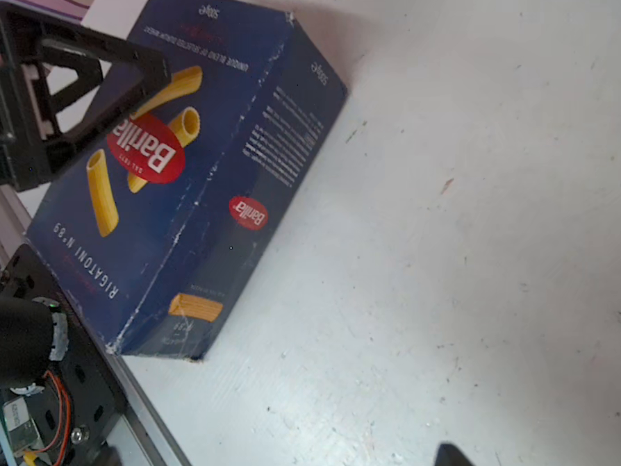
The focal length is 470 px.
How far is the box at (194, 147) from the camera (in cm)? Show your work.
True span ≈ 19.7 cm
Edges: (94, 337), (268, 8)
Span in the image = √((268 - 94)² + (337 - 8)²) = 372 px
Distance = focal length · true span / span in the image = 470 · 19.7 / 372 = 24.9 cm
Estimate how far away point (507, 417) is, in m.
0.211
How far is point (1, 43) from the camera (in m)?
0.175
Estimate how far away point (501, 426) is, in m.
0.212
